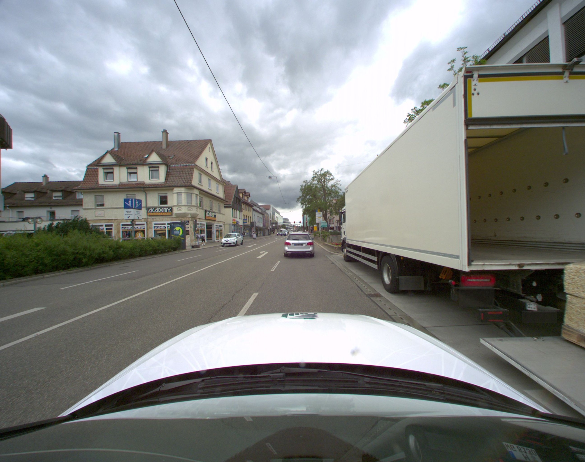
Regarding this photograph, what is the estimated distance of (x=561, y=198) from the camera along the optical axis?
3.85 metres

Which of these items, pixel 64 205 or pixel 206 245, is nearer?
pixel 206 245

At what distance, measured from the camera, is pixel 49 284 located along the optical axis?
7238mm

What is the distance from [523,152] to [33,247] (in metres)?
15.9

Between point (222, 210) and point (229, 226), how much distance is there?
5571 mm

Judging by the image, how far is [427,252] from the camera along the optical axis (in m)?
3.61

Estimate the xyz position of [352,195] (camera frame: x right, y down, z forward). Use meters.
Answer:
(2.16, -1.29, 8.43)

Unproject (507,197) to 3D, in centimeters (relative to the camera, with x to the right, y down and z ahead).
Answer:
(468, -71, 486)

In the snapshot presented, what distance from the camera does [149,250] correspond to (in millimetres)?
14980

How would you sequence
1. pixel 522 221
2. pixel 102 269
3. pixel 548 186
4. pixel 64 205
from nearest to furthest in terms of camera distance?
1. pixel 548 186
2. pixel 522 221
3. pixel 102 269
4. pixel 64 205

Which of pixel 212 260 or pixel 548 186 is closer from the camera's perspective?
pixel 548 186

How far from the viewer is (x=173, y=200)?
85.6 feet

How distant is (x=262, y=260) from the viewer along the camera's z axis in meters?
11.3

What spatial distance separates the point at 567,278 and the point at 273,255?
40.9 feet

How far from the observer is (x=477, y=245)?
5120mm

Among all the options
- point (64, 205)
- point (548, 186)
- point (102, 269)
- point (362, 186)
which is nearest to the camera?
point (548, 186)

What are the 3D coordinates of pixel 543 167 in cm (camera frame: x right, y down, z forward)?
(465, -115, 411)

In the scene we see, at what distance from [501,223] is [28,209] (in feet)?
156

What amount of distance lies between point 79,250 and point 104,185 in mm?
21919

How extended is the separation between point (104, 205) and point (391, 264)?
33.4 meters

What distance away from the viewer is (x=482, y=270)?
11.3 feet

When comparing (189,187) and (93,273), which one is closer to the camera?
(93,273)

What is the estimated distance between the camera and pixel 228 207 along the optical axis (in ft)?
140
